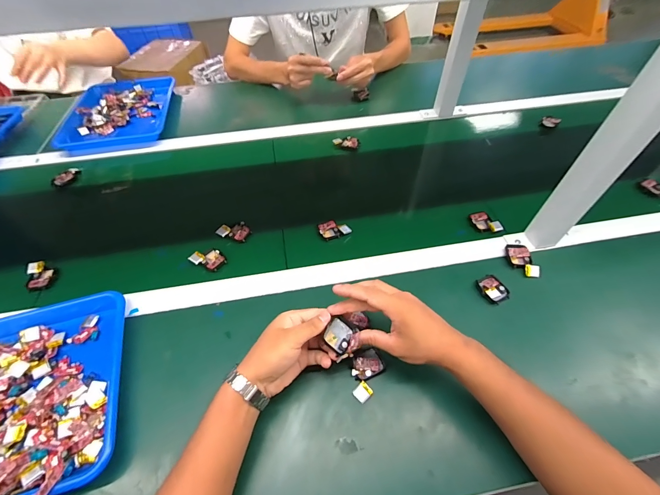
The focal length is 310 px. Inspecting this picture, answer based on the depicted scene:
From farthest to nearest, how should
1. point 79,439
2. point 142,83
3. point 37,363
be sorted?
1. point 142,83
2. point 37,363
3. point 79,439

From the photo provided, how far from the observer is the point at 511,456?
1.169 ft

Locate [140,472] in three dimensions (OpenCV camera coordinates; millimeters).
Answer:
(-222, 264, 367)

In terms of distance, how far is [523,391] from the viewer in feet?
1.094

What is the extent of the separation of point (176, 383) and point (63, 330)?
0.630 feet

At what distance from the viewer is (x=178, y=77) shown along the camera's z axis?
6.458ft

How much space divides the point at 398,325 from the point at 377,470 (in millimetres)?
171

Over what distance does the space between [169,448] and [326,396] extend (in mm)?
203

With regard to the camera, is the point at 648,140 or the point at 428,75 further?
the point at 428,75

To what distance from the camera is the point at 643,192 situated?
0.599 meters

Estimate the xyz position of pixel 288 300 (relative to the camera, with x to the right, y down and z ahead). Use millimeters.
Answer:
(-66, 85, 497)

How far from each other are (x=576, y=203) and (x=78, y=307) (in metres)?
0.763

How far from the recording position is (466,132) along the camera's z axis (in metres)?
0.897

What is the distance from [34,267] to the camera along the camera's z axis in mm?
521

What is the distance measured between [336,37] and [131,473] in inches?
43.33

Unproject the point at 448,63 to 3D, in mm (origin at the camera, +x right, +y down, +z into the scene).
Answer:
(270, -416, 709)

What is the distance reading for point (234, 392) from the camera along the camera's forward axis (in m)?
0.336

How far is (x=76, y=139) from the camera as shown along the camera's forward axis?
0.748 meters

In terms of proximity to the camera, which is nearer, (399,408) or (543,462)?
(543,462)

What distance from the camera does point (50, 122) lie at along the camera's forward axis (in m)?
0.817

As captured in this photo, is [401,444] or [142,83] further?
[142,83]

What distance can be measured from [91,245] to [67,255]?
215 millimetres

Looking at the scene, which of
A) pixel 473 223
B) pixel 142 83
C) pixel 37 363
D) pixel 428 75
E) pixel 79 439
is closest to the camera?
pixel 79 439
